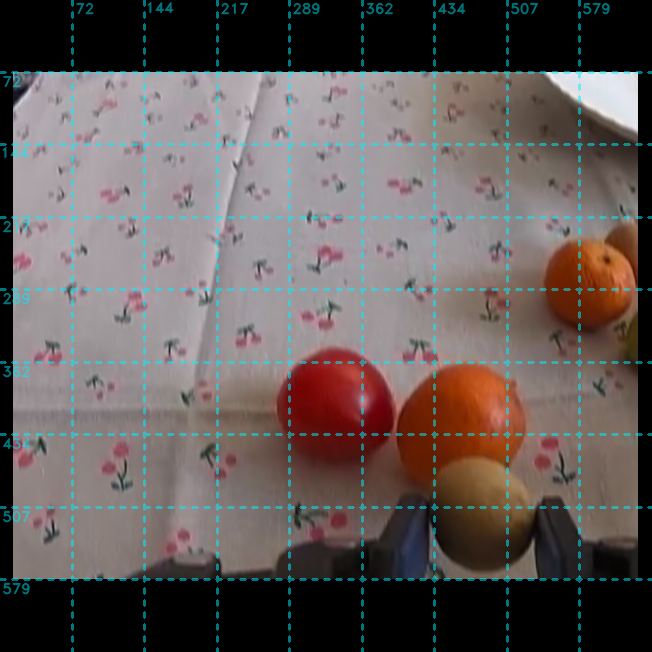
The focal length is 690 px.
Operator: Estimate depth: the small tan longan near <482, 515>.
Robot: 13.8 centimeters
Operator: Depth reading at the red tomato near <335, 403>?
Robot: 21.8 centimeters
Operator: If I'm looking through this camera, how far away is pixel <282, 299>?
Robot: 29.3 centimeters
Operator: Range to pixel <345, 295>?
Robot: 29.3 centimeters
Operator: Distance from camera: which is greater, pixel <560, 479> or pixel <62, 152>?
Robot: pixel <62, 152>
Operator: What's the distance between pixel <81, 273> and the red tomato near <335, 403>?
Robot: 16.1 centimeters
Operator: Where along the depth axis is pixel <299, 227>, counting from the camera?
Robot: 32.7 centimeters
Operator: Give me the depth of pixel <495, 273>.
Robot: 29.6 centimeters
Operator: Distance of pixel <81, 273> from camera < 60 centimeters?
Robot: yes
